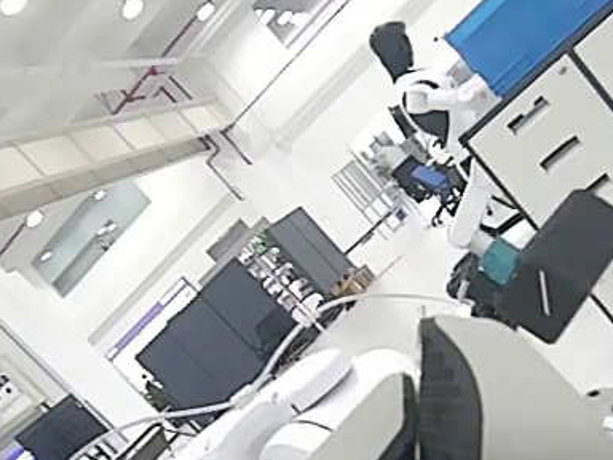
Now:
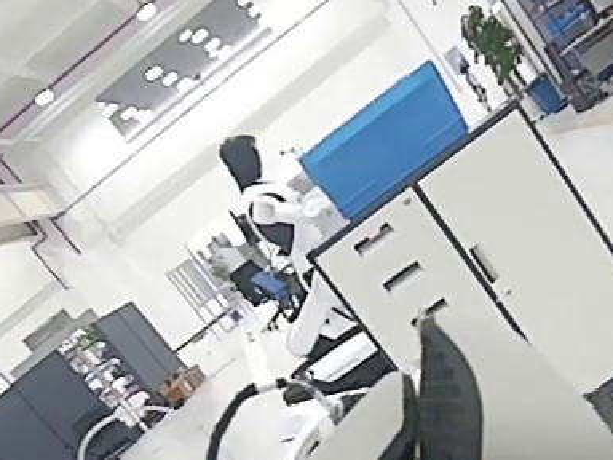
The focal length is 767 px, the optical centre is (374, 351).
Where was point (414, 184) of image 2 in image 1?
[569, 50]
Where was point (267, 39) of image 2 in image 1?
out of view
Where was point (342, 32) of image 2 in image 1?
out of view
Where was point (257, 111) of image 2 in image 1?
out of view
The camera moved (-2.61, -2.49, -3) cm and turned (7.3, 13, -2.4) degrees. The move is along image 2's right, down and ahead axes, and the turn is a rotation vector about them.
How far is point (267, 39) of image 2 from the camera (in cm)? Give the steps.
Match in image 1: out of view, so can't triangulate
Estimated depth ~ 598.2 cm
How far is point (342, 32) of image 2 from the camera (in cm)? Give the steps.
Match in image 1: out of view, so can't triangulate
Estimated depth ~ 603.8 cm
